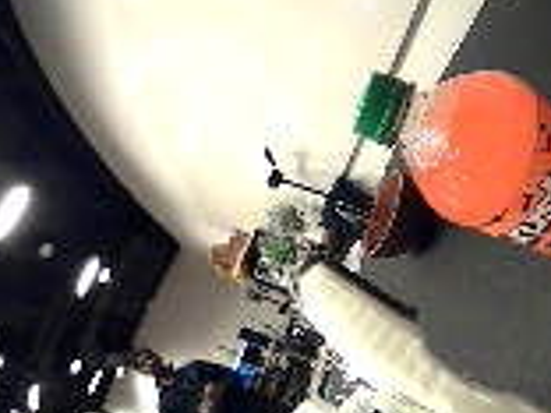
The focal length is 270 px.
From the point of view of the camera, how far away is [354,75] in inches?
33.92

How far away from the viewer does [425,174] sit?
10.2 cm

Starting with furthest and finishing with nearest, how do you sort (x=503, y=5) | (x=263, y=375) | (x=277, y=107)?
(x=263, y=375) > (x=277, y=107) > (x=503, y=5)

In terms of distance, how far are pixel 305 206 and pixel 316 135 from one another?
785 millimetres

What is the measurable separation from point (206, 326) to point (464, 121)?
594.3 cm

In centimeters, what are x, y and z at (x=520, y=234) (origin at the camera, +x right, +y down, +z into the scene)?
(10.1, 1.8, 9.0)

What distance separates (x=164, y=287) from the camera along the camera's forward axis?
5705mm

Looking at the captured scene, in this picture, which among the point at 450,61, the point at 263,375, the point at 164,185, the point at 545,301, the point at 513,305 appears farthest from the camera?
the point at 263,375

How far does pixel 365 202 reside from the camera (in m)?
1.475

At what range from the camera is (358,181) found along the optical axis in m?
1.412

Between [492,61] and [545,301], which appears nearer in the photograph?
[545,301]

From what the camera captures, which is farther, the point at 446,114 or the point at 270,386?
the point at 270,386

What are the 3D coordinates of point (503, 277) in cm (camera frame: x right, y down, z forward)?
(24.0, 9.1, 23.9)

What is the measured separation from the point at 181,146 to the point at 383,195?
1.717 meters

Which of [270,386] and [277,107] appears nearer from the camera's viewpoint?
[277,107]

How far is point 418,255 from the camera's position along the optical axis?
0.496 m

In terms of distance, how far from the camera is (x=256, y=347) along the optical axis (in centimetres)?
479.0

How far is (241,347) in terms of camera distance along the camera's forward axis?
16.715ft

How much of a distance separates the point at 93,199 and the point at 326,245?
3.682 meters

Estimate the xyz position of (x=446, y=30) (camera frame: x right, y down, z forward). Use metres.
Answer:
(0.472, -0.481, 0.568)

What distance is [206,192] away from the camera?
259.5 cm

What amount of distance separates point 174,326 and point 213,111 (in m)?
5.143

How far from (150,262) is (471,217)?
240.28 inches
